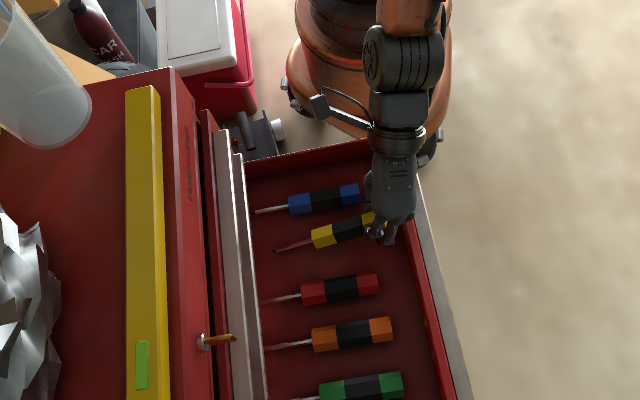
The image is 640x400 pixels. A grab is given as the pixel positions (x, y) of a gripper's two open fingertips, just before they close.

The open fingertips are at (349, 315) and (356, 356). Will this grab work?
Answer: Yes

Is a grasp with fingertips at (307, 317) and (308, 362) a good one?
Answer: No

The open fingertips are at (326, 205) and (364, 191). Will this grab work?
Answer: No

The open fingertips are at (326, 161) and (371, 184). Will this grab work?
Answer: No

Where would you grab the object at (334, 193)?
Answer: [[304, 189], [348, 216]]

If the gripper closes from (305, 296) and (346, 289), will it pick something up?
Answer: No

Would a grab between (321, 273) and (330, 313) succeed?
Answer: Yes

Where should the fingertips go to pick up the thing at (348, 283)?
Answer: [[337, 272], [343, 309]]

